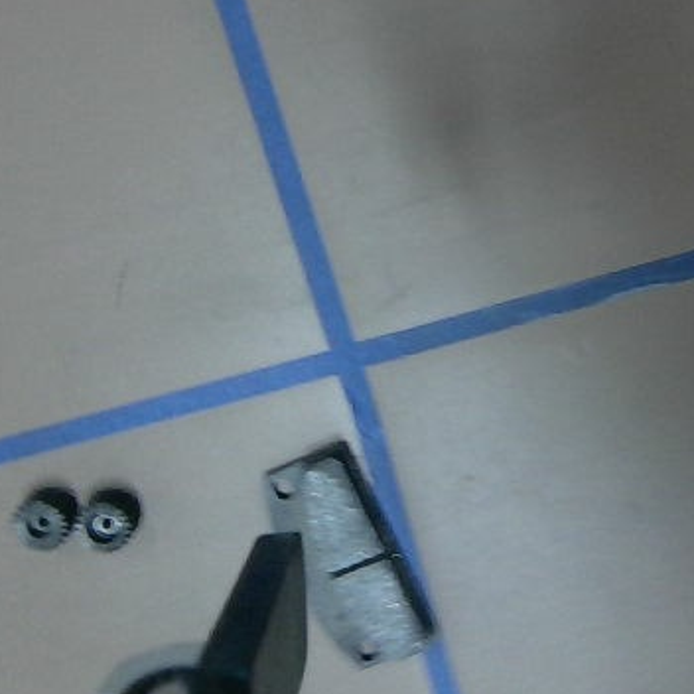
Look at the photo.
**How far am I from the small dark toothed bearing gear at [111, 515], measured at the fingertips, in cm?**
23.8cm away.

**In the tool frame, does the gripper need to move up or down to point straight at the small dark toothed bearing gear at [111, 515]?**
The gripper should go down.

